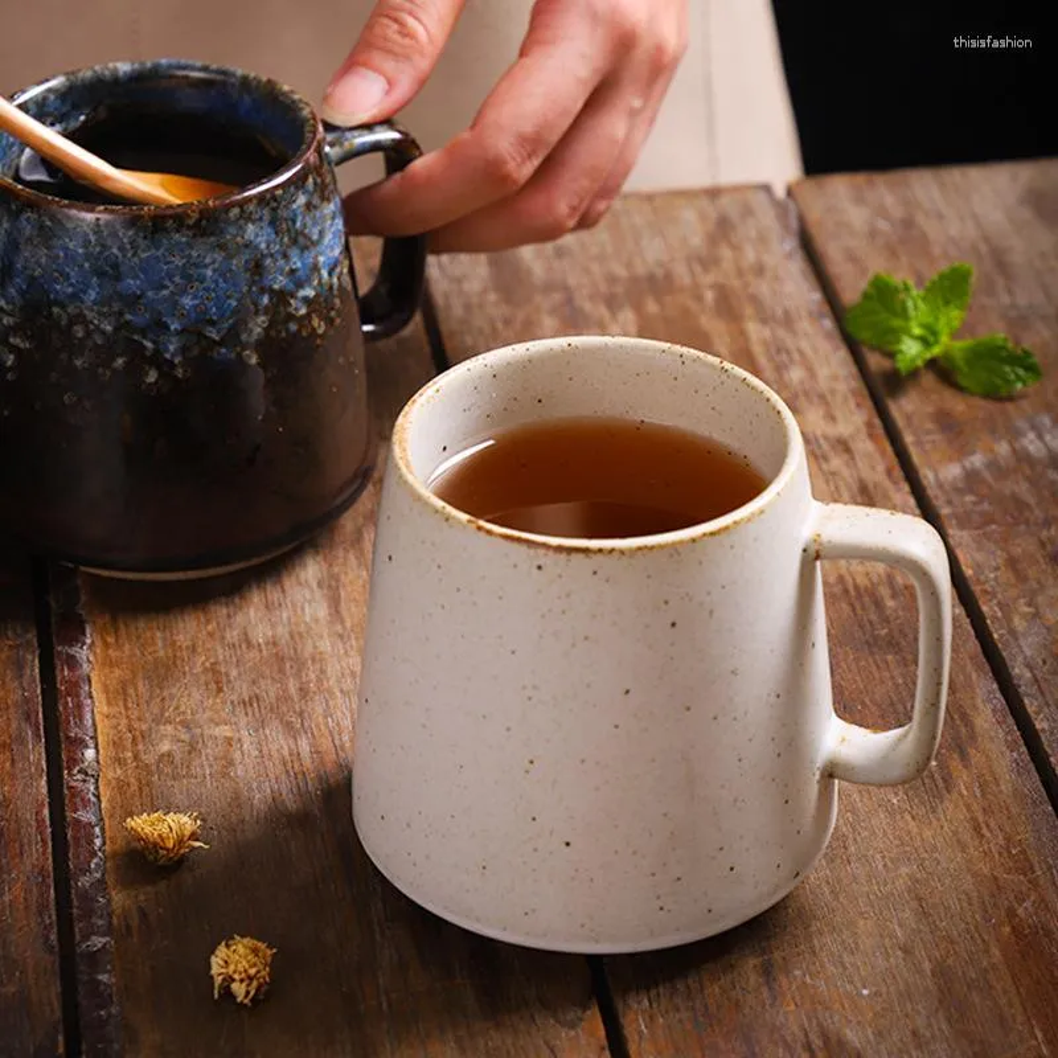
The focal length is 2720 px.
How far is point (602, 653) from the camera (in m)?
0.52
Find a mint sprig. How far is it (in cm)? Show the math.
Position in the image: (936, 332)
Edges: (861, 295), (1037, 381)
Span in the image = √((1037 − 861)² + (381 − 295)²) = 196 px
Actual span ≈ 5.4 cm
Depth = focal length × actual span / span in the image = 2720 × 5.4 / 196 = 74.9 cm
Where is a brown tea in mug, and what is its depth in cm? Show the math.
Position in the image: (597, 478)
Edges: (433, 478), (763, 478)
Span in the image = 763 − 433 = 330 px
Actual span ≈ 7.0 cm
Depth = focal length × actual span / span in the image = 2720 × 7.0 / 330 = 57.7 cm
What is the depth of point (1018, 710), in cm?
62.9
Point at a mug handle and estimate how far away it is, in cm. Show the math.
Position in the image: (931, 640)
Edges: (889, 511), (897, 780)
Span in the image = √((897 − 889)² + (780 − 511)²) = 269 px
Actual span ≈ 5.4 cm
Depth = focal length × actual span / span in the image = 2720 × 5.4 / 269 = 54.6 cm
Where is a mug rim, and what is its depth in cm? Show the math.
Position in the image: (597, 541)
Edges: (394, 438), (799, 462)
Span in the image = √((799 − 394)² + (462 − 438)²) = 406 px
Actual span ≈ 7.9 cm
Depth = focal length × actual span / span in the image = 2720 × 7.9 / 406 = 52.9 cm
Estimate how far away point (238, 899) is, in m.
0.58
